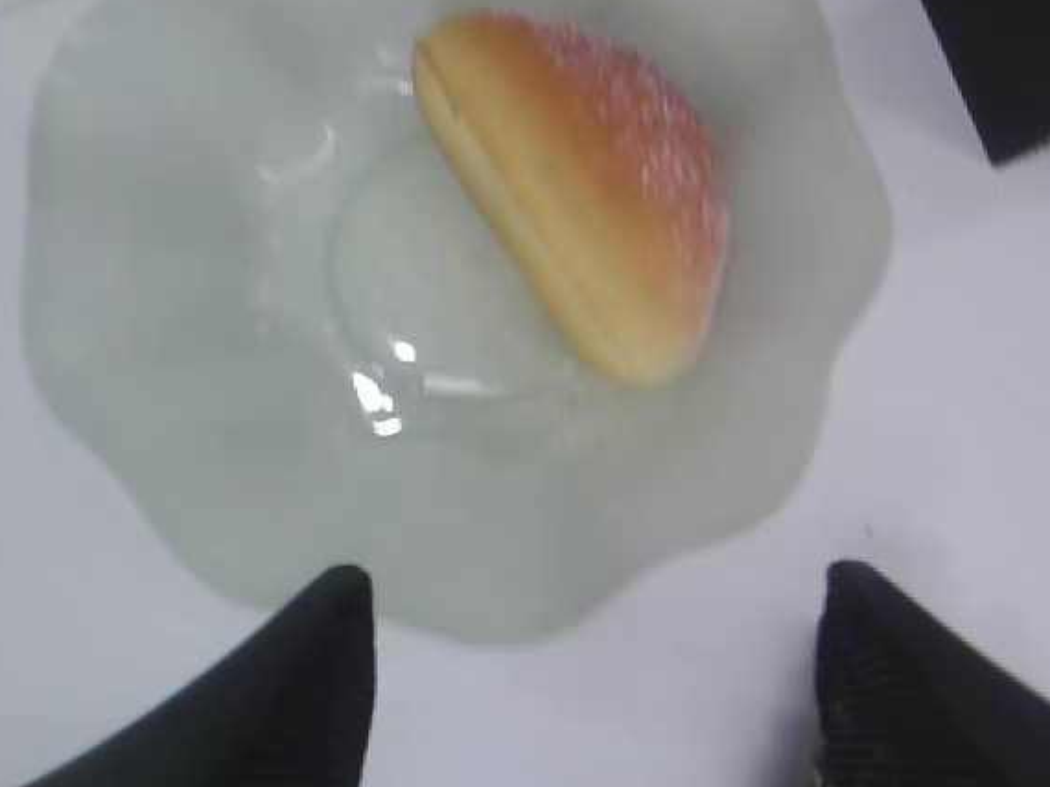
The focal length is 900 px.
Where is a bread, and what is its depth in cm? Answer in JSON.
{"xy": [579, 188], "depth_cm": 22.7}
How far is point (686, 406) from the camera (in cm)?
28.5
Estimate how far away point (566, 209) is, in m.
0.229
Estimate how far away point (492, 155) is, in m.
0.230
